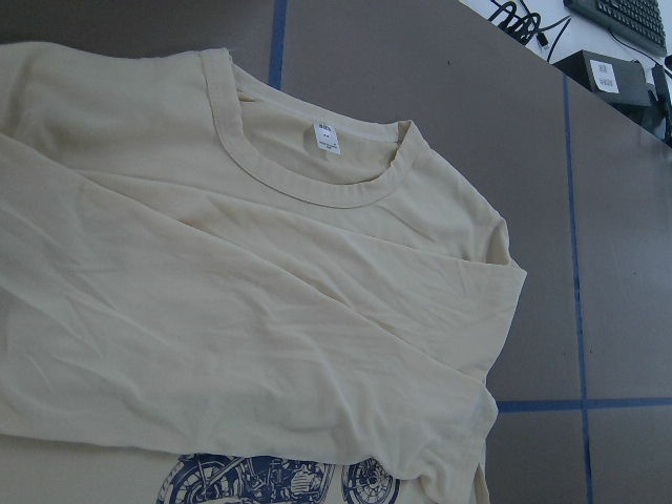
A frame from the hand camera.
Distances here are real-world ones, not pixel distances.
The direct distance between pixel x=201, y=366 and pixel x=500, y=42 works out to 47.4cm.
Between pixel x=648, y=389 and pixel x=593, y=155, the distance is 30.7cm.
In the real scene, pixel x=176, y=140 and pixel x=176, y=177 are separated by 2.4cm, point to point.
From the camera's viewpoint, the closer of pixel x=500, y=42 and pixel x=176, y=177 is pixel x=176, y=177.
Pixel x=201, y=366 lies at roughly 28.1cm from the camera.
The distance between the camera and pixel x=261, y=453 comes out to 29.6cm.
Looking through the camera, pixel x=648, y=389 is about 62.1cm away.
